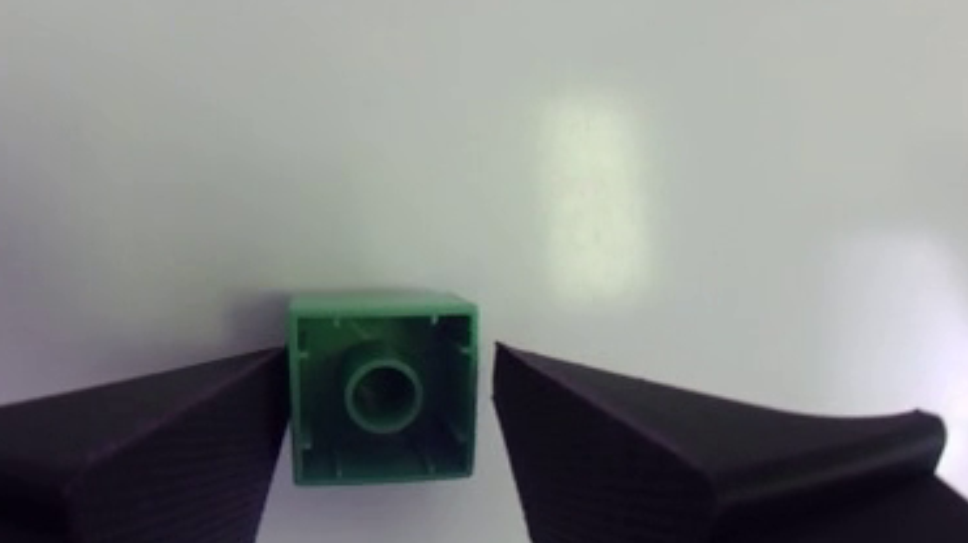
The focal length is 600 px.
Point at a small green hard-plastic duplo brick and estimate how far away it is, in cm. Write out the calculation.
Position in the image: (382, 348)
Opposite edges: (290, 388), (476, 388)
Size in pixels = 476 - 290 = 186 px
True size ≈ 3.3 cm
Depth = focal length · true size / size in pixels = 600 · 3.3 / 186 = 10.6 cm
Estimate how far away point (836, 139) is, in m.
0.139
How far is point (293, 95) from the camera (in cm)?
11.6
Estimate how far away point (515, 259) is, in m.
0.122
